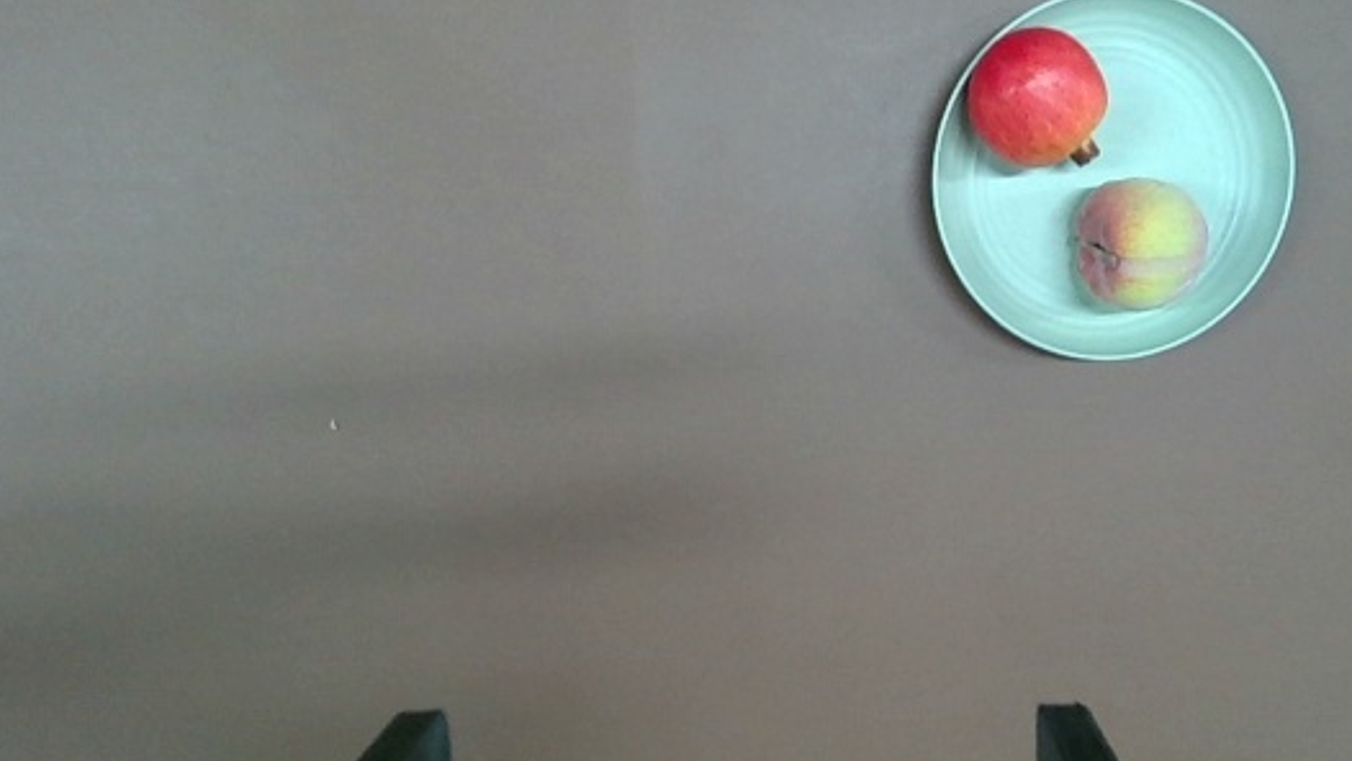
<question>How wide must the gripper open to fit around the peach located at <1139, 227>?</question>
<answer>0.072 metres</answer>
